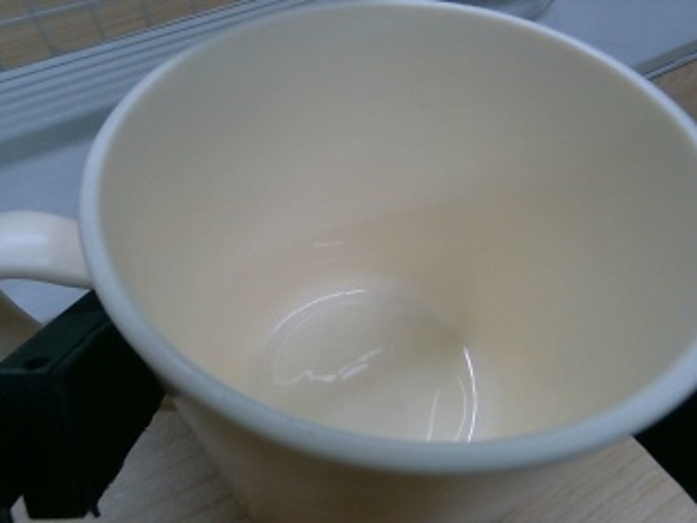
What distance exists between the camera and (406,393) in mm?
124

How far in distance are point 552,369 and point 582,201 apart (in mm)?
33

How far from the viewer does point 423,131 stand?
108 millimetres

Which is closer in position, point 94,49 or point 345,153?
point 345,153

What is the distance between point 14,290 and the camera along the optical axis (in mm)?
153

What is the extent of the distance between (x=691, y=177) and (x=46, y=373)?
3.76 inches

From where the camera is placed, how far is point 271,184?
0.355 feet

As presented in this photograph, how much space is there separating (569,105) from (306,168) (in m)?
0.056

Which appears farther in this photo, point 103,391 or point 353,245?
point 353,245

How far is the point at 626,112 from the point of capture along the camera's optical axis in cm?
8.3

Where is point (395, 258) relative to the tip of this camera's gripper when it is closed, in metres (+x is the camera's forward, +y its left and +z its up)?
(0.026, -0.009, 0.007)

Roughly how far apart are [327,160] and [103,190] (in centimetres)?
5.8

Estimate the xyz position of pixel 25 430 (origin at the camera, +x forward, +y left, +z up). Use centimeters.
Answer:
(6.1, 4.3, -2.3)

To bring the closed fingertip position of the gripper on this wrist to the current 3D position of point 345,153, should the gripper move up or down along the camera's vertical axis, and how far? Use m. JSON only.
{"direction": "up", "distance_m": 0.032}

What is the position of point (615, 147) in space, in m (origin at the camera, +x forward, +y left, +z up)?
(0.085, -0.047, 0.020)

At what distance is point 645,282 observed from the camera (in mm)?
78

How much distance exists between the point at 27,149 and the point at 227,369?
0.490 feet

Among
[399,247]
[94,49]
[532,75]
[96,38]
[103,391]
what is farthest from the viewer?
[96,38]

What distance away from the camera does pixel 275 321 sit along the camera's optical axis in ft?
0.444

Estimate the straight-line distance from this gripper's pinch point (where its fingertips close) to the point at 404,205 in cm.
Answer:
2.7

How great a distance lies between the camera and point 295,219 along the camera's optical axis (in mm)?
122

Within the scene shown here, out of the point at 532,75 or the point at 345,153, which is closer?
the point at 532,75

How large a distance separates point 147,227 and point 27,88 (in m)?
0.195

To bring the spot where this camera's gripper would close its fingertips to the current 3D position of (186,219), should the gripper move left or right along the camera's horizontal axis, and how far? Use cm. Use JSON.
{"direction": "left", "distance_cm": 3.7}

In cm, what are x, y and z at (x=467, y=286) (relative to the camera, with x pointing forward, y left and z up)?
(13.0, -3.2, -0.7)

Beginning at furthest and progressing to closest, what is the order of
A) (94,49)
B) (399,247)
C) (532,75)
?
(94,49) → (399,247) → (532,75)

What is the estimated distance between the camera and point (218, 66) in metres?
0.086
